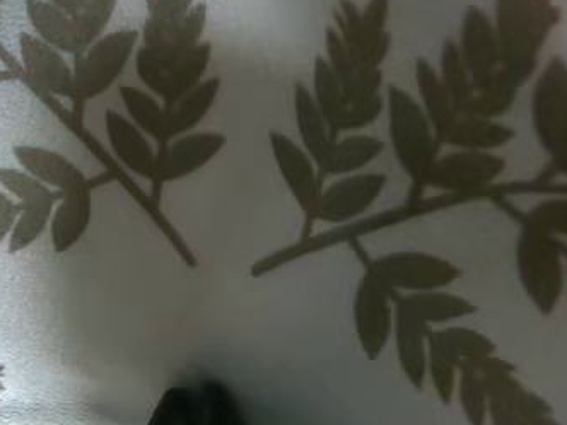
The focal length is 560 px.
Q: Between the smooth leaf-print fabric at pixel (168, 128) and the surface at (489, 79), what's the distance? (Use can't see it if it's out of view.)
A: 4.6 cm.
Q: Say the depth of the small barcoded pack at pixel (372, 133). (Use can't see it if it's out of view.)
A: can't see it
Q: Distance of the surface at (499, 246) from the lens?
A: 8.6 cm.
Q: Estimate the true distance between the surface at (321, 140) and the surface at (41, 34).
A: 4.4 cm.
